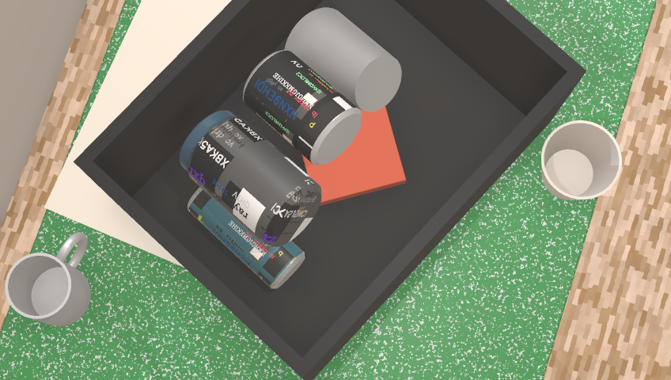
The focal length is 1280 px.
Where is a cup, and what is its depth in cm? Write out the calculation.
Pixel: (580, 161)
Opposite edges: (541, 160), (621, 160)
Apparent size = 621 - 541 = 80 px
Physical size ≈ 9.1 cm
Depth = focal length × physical size / apparent size = 1280 × 9.1 / 80 = 145.6 cm
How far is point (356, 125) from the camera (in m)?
1.32
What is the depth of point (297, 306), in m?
1.41
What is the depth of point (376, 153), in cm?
141.5
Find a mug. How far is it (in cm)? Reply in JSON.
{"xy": [49, 285], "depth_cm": 141.1}
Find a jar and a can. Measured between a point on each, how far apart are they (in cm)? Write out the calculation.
Jar: at (250, 178), depth ≈ 129.3 cm
Can: at (301, 107), depth ≈ 129.3 cm
Offset across the image ≈ 8.9 cm
Depth offset = 129.3 - 129.3 = 0.0 cm
Straight-line distance = √(offset across the image² + depth offset²) = √(8.9² + 0.0²) = 8.9 cm
